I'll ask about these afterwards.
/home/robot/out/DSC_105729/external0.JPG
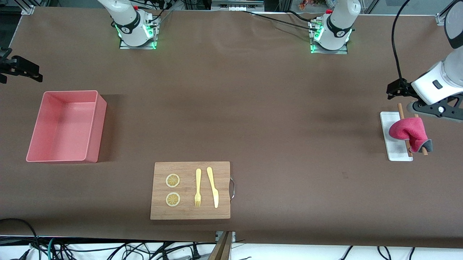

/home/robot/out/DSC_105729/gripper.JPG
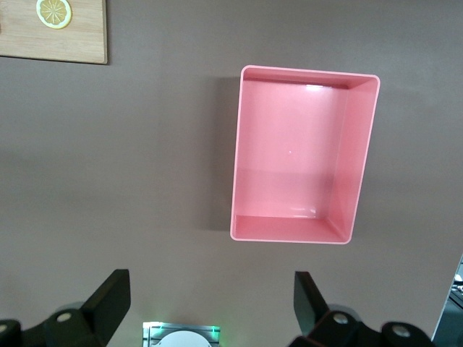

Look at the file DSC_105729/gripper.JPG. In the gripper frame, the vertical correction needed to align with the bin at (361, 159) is 4.6 centimeters up.
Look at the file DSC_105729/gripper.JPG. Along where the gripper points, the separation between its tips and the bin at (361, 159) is 36.3 centimeters.
